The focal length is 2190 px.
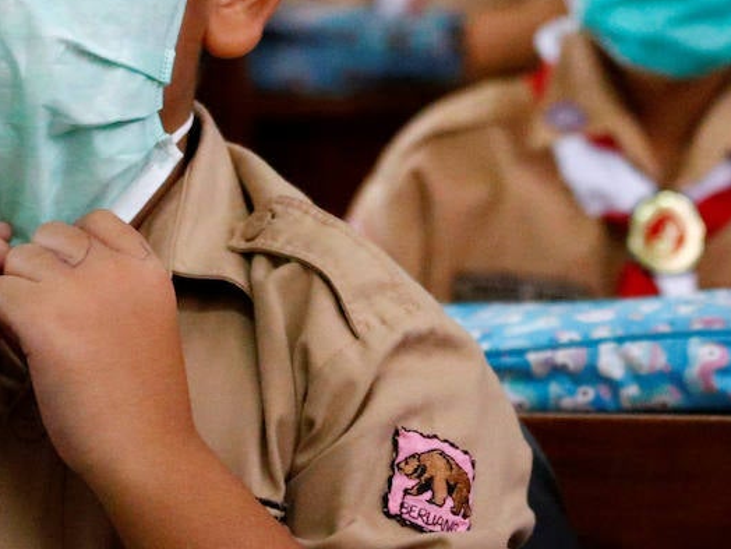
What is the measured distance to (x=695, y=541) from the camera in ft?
4.53

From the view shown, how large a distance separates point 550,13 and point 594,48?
1.19 metres

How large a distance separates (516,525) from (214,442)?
160mm

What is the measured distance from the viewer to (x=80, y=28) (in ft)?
3.79

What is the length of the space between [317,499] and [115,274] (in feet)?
0.50

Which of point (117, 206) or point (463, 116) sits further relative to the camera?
point (463, 116)

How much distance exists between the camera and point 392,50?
3.08m

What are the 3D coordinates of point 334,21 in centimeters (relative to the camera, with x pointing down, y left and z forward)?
(-36, 5, 312)

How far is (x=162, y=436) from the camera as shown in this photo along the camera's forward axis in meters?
1.03

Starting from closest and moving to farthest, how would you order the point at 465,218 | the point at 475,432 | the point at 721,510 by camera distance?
1. the point at 475,432
2. the point at 721,510
3. the point at 465,218

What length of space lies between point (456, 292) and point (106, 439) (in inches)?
37.7

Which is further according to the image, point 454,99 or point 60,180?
point 454,99

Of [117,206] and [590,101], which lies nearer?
[117,206]

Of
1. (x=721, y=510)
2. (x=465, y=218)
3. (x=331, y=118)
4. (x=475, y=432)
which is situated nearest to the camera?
(x=475, y=432)

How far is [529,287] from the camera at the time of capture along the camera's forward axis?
1883 millimetres

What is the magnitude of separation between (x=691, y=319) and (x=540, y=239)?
0.62 meters

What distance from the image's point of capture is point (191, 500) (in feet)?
3.33

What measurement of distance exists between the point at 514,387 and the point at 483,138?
660 mm

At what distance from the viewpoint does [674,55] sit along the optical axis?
206 cm

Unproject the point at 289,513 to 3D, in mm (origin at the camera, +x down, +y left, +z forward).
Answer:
(120, 38, 1121)

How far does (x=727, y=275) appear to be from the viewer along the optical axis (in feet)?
6.43

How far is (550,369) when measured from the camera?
143cm

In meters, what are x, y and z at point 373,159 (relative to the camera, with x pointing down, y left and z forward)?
(-0.16, -0.01, 3.01)
